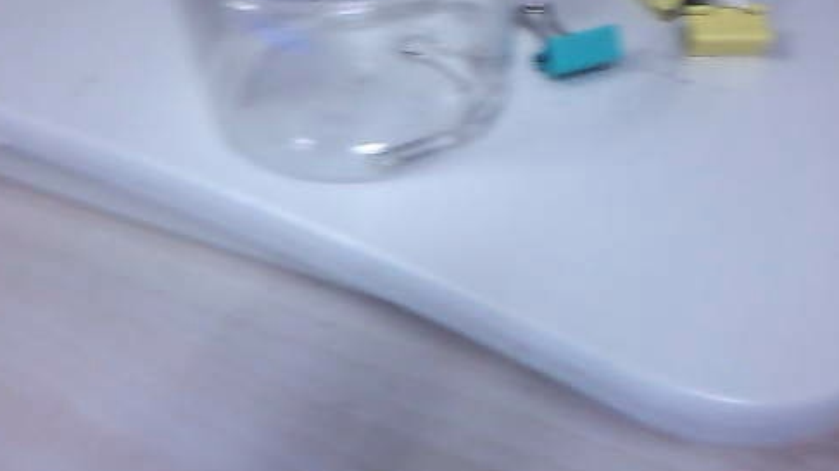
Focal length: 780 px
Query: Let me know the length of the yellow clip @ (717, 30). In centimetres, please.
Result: I'd say 2.8 centimetres.
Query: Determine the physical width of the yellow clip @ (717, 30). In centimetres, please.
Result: I'd say 1.6 centimetres.
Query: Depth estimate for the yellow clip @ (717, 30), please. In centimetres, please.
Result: 26.3 centimetres, roughly.
